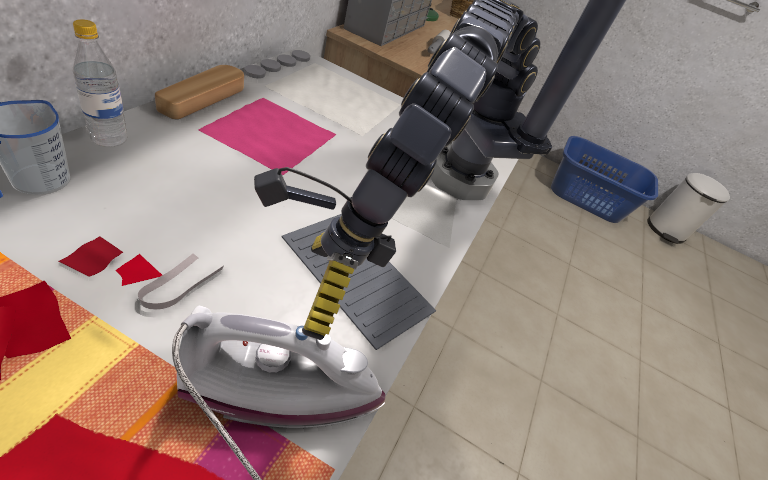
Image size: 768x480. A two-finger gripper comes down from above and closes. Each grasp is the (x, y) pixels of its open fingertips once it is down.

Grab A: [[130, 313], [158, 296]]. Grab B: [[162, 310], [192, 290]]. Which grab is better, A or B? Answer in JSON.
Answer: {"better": "A", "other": "too_narrow"}

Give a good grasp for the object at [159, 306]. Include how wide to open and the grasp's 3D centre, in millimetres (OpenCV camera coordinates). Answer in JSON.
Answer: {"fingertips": [[168, 288], [187, 311]], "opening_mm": 50, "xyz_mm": [-299, 87, 621]}

